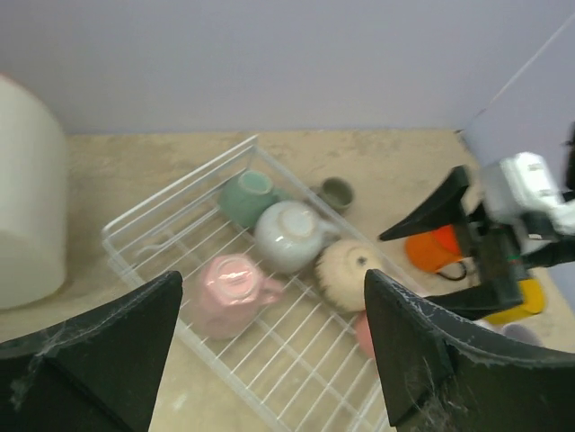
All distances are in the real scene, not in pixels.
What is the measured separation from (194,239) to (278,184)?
19.4 cm

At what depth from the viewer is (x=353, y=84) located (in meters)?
0.70

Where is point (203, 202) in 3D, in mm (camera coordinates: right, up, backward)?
(-152, 29, -599)

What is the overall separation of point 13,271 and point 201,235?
0.26 m

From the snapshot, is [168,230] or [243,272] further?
[168,230]

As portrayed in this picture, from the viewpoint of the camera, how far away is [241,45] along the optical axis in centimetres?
55.4

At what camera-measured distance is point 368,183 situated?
73.8 cm

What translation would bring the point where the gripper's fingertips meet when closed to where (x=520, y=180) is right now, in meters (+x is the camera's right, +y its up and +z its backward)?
(0.160, 0.050, -0.081)

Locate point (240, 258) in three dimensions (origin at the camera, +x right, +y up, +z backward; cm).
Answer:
(-5.8, -4.4, -39.2)

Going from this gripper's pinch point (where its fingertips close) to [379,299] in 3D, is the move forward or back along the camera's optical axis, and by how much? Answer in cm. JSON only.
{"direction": "back", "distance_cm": 2.4}

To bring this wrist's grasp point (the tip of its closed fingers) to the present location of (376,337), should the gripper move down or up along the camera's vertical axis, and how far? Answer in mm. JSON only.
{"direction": "down", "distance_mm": 19}

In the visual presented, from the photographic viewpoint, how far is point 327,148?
75.5 cm

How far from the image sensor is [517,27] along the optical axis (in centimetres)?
70.3

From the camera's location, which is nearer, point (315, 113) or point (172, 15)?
point (172, 15)

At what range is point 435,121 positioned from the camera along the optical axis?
2.934 feet

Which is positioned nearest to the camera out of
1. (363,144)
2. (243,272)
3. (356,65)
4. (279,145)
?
(243,272)

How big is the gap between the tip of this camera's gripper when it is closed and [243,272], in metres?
0.24

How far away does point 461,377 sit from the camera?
0.218ft

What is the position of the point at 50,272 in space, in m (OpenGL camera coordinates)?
(-0.255, -0.056, -0.365)

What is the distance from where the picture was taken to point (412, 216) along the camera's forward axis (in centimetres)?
35.5

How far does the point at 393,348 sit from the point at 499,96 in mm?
967

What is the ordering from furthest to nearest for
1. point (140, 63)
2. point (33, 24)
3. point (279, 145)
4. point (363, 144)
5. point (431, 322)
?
1. point (363, 144)
2. point (279, 145)
3. point (140, 63)
4. point (33, 24)
5. point (431, 322)

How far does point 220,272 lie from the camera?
0.38 meters

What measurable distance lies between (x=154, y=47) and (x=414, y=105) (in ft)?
1.89

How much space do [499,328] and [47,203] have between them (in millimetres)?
635

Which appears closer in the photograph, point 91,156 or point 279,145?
point 91,156

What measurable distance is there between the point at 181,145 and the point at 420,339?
629 millimetres
